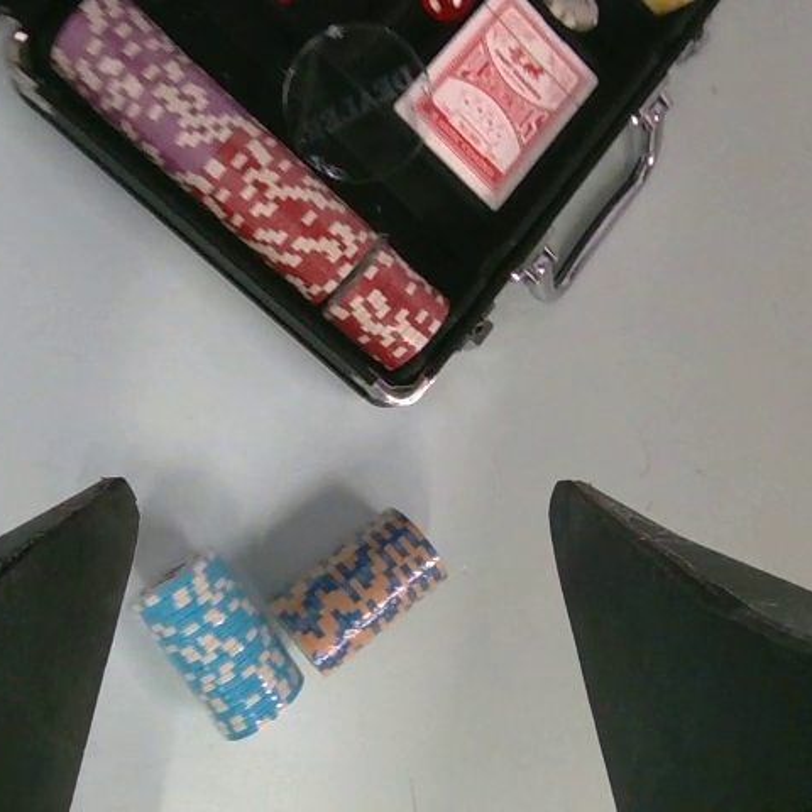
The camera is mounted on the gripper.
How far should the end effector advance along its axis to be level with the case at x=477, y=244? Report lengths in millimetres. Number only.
182
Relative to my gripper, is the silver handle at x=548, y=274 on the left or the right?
right
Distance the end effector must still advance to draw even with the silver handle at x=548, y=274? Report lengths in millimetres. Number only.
186
